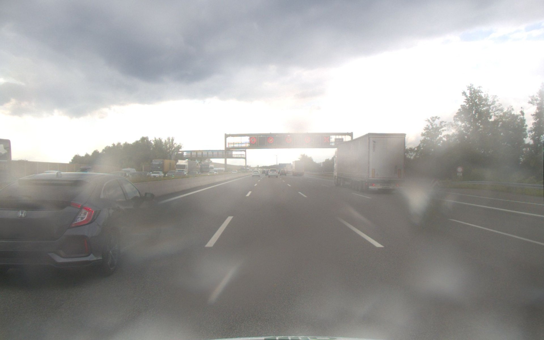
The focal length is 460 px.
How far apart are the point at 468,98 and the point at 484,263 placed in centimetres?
6597

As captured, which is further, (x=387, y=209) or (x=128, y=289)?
(x=387, y=209)

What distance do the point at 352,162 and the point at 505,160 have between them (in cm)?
2945

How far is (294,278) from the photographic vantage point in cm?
648

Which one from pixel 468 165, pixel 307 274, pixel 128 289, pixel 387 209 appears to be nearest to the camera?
pixel 128 289

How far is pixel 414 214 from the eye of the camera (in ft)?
53.8

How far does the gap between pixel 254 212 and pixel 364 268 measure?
978 cm

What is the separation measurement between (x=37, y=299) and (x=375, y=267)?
4.88 metres

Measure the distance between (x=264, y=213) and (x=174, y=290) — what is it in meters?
10.4

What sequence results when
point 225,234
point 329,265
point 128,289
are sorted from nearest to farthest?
point 128,289
point 329,265
point 225,234

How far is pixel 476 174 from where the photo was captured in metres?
57.6

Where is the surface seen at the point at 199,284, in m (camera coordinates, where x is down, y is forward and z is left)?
(1.49, 6.12, 1.02)

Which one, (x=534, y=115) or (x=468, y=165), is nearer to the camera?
(x=534, y=115)

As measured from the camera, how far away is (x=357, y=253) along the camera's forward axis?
854 centimetres

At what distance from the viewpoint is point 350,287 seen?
19.8ft

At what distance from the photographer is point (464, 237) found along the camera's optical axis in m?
10.6

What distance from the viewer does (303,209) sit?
17.9 m

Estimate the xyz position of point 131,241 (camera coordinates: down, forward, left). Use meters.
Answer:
(1.13, 7.33, 2.32)

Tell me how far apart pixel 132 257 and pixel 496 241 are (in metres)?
7.83

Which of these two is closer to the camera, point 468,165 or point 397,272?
point 397,272

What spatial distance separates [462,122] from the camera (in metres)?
65.3

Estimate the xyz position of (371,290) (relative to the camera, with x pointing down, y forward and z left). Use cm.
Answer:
(152, 590, -122)

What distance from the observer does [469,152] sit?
212 ft
